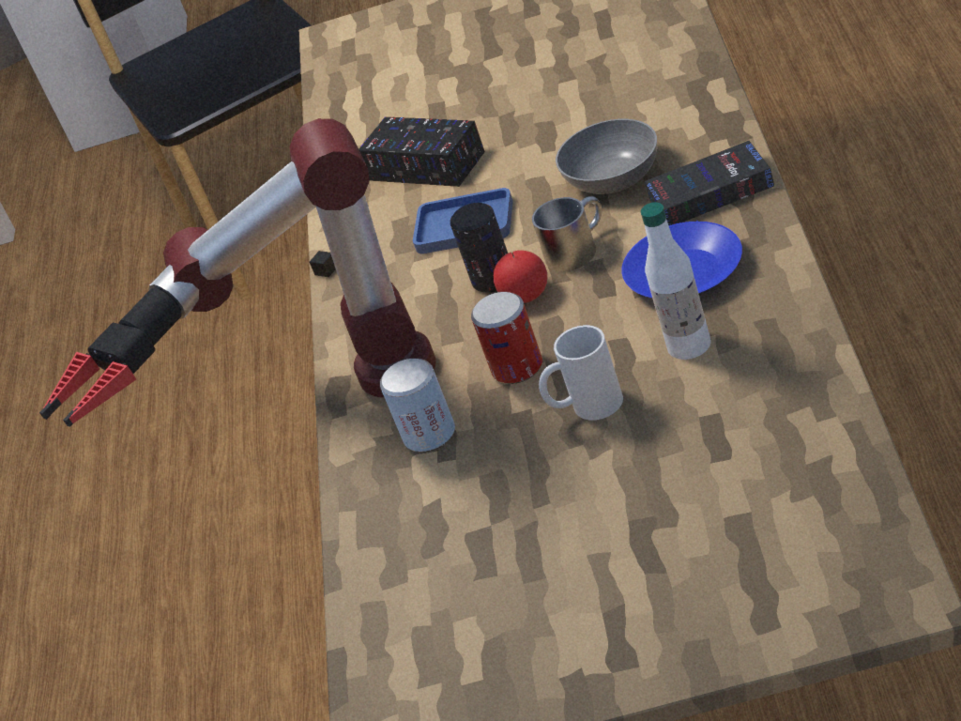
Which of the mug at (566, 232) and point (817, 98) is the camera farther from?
point (817, 98)
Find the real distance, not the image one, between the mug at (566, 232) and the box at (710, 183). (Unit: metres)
0.23 m
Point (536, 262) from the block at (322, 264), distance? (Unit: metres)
0.39 m
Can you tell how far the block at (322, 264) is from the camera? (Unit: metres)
2.84 m
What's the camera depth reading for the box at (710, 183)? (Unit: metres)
2.71 m
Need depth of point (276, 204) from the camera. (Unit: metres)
2.46 m
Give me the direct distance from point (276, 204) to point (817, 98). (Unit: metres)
2.04 m
